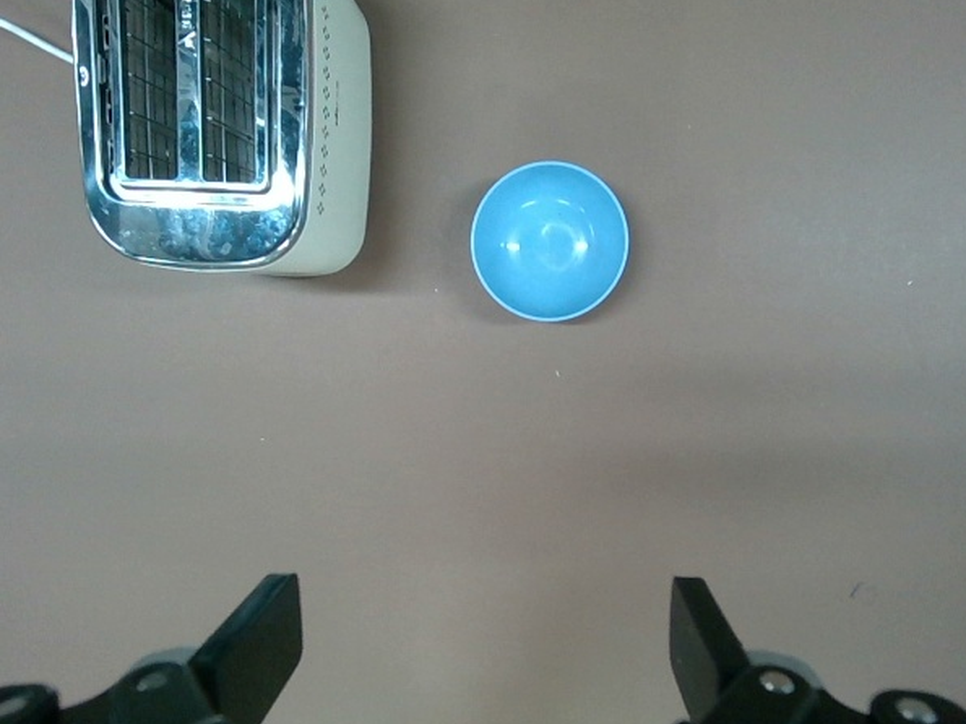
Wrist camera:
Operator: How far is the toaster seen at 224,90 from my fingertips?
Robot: 424mm
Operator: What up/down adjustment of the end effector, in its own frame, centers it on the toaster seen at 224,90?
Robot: 237mm up
